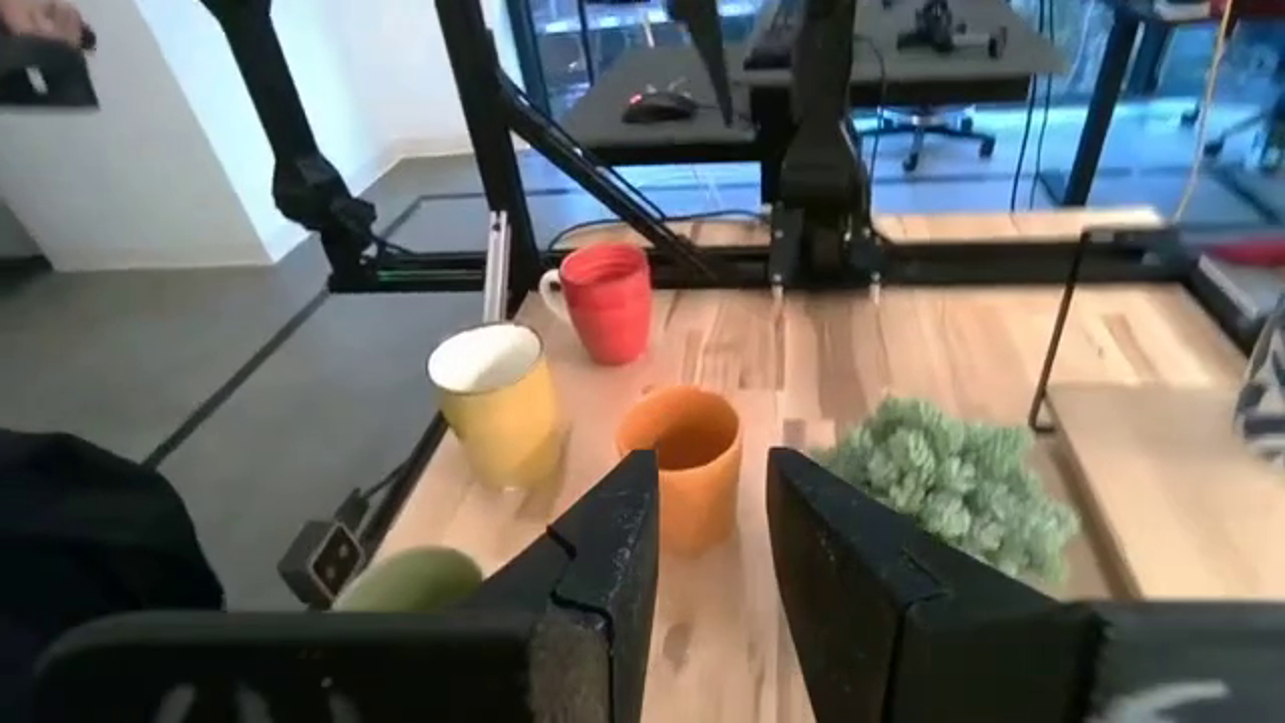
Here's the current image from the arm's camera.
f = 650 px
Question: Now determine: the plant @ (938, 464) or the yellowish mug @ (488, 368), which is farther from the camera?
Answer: The yellowish mug sits farther back.

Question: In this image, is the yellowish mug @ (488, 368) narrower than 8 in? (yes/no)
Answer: Yes

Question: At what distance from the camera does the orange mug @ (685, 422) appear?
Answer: Somewhere near 49.0 cm.

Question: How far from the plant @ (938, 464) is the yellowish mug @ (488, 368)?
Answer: Best guess: 34.8 cm.

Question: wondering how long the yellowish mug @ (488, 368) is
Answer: About 13.7 cm, I think.

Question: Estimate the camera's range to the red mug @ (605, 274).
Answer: The camera is 64.9 cm from the red mug @ (605, 274).

